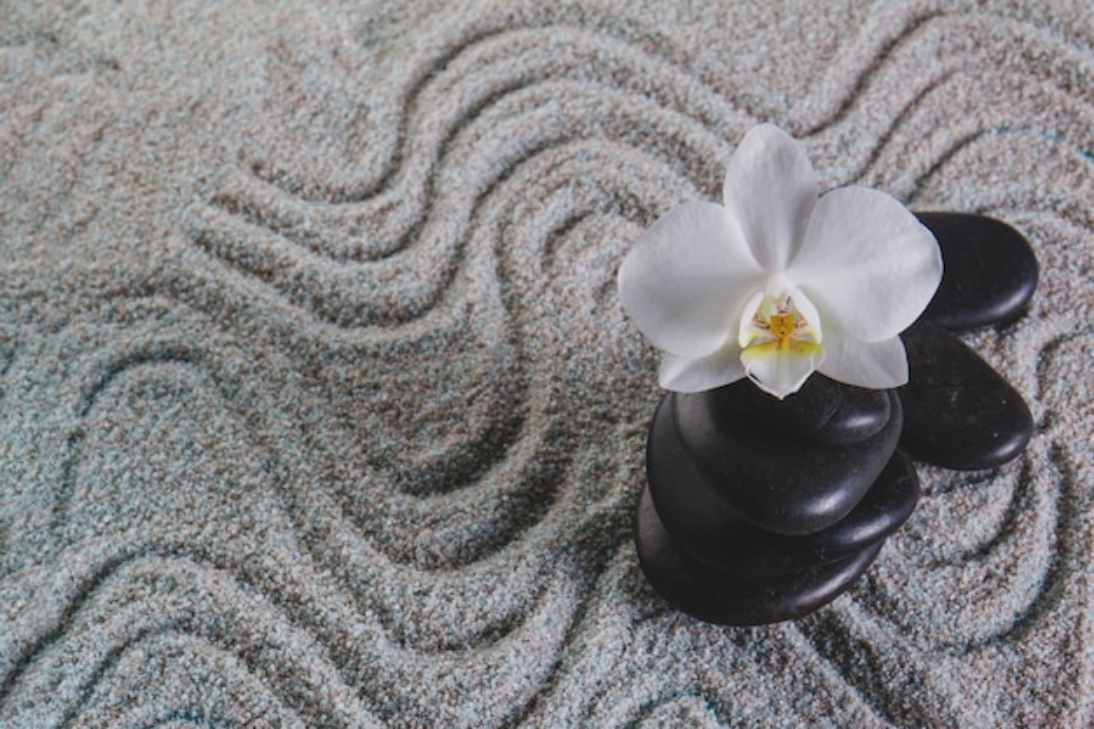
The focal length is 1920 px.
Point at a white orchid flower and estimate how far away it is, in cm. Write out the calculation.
Location: (780, 278)
Edge pixels: (619, 289), (941, 268)
Size in the image = sqrt((941 - 619)^2 + (289 - 268)^2) = 323 px
Real size: about 8.2 cm
Distance from the camera = focal length * real size / size in the image = 1920 * 8.2 / 323 = 48.7 cm
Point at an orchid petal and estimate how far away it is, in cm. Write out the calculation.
Location: (689, 280)
Edge pixels: (670, 352), (710, 203)
Size in the image = sqrt((710 - 670)^2 + (352 - 203)^2) = 154 px
Real size: about 3.9 cm
Distance from the camera = focal length * real size / size in the image = 1920 * 3.9 / 154 = 48.6 cm
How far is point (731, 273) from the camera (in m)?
0.49
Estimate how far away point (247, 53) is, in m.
0.67
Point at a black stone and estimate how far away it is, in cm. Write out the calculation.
Location: (776, 549)
Edge pixels: (671, 532), (909, 514)
Size in the image = sqrt((909 - 671)^2 + (532 - 514)^2) = 239 px
Real size: about 6.5 cm
Distance from the camera = focal length * real size / size in the image = 1920 * 6.5 / 239 = 52.2 cm
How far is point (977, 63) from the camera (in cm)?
65.8
